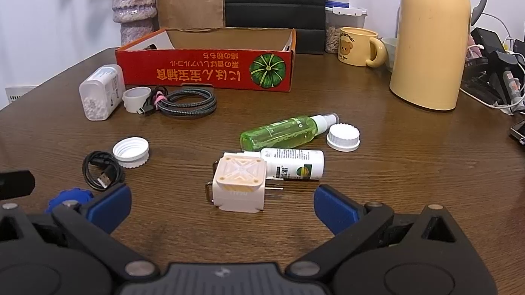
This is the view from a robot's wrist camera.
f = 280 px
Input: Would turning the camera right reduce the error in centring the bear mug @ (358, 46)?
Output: yes
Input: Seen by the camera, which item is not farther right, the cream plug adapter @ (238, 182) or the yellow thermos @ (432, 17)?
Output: the cream plug adapter
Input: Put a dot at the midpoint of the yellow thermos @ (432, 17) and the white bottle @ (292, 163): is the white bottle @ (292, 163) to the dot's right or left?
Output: left
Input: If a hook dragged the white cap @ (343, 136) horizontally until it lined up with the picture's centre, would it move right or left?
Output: left
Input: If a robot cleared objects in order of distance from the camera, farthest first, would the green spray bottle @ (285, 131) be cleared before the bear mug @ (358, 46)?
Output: no
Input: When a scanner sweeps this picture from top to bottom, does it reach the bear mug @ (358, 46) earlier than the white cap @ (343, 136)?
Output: yes
